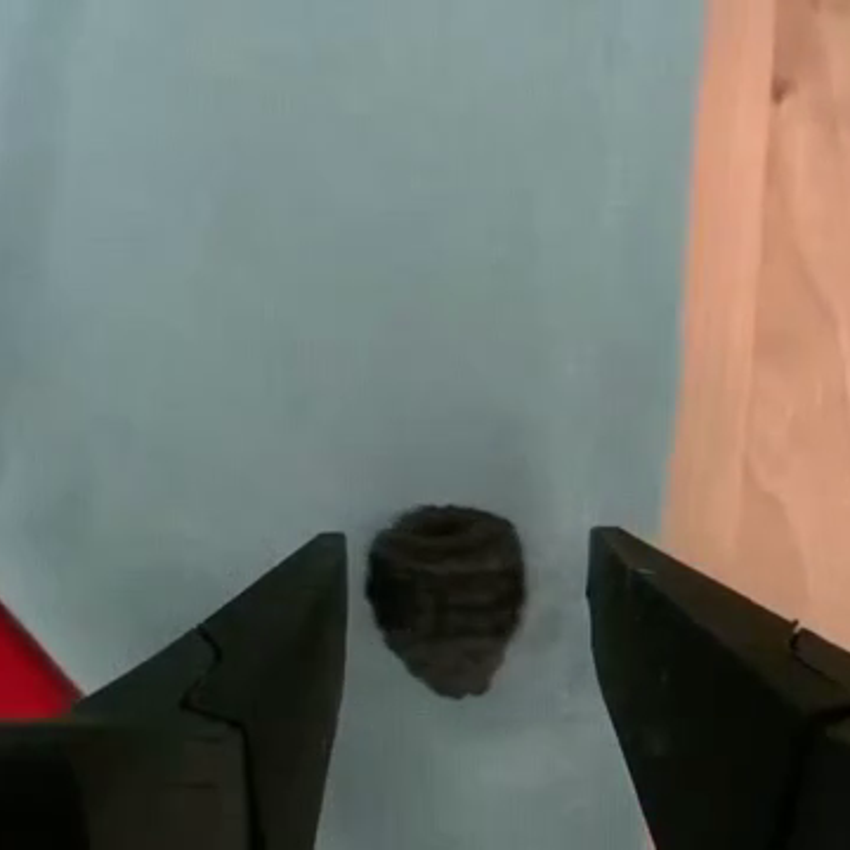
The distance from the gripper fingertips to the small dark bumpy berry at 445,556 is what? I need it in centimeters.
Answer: approx. 1.1 centimeters
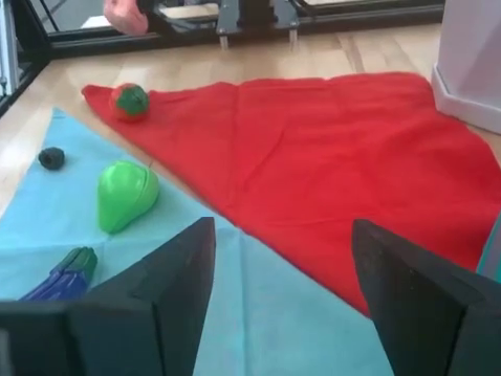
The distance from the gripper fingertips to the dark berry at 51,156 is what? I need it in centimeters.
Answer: approx. 33.0 centimeters
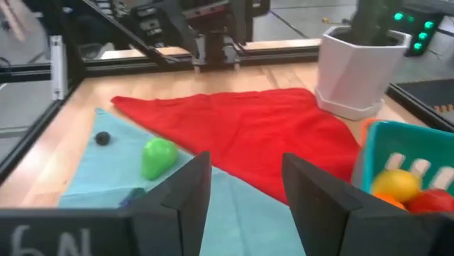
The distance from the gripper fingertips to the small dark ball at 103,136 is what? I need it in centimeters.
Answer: approx. 35.8 centimeters
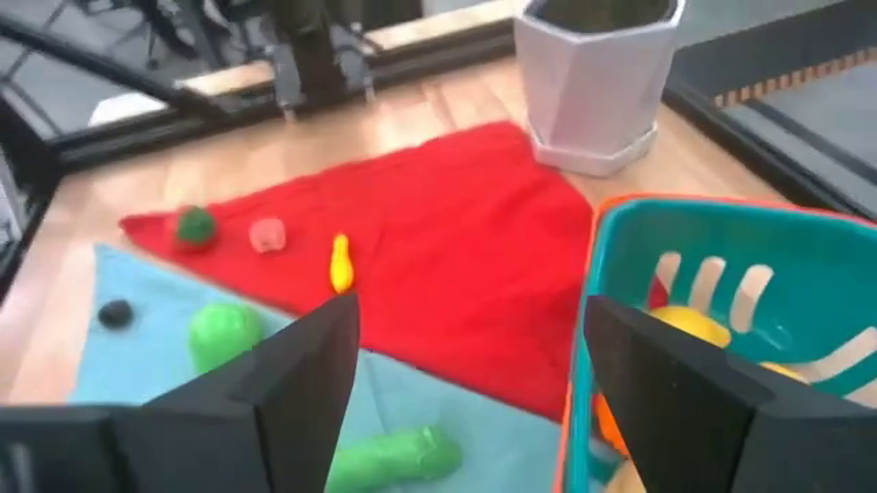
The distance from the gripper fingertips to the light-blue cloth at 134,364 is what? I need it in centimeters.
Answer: approx. 36.2 centimeters
